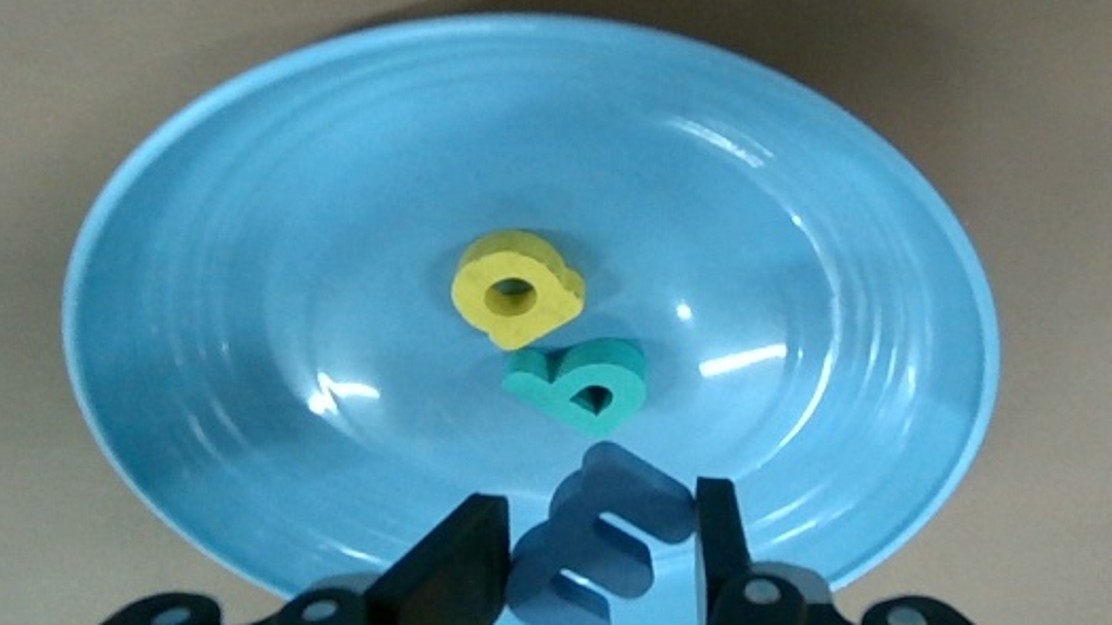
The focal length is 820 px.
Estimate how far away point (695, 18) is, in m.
0.153
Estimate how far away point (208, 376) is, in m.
0.189
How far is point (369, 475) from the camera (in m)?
0.218
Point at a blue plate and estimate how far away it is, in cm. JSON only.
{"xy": [282, 376], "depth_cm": 19.7}
